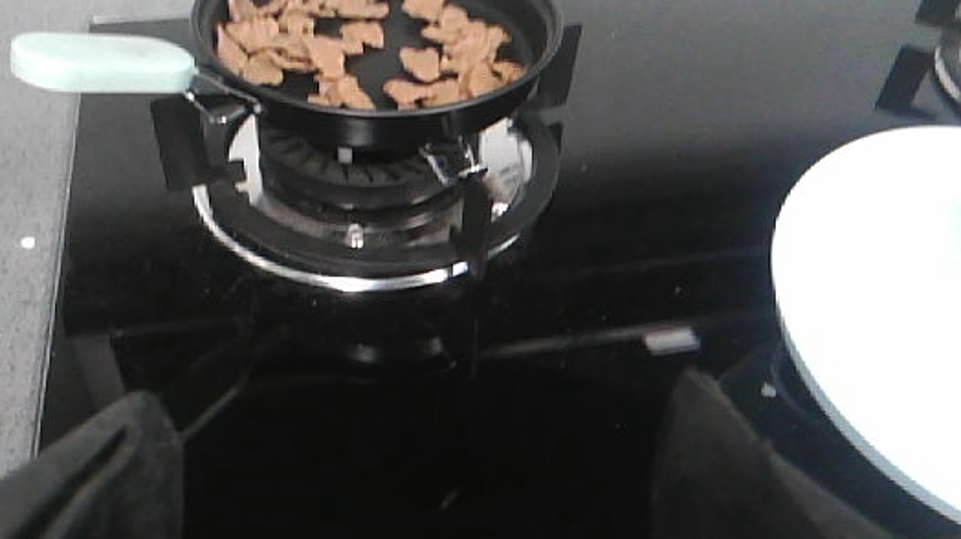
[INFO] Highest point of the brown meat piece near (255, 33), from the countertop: 77 mm
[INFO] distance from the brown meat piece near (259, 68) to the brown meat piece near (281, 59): 11 mm
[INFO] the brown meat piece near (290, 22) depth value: 426 mm
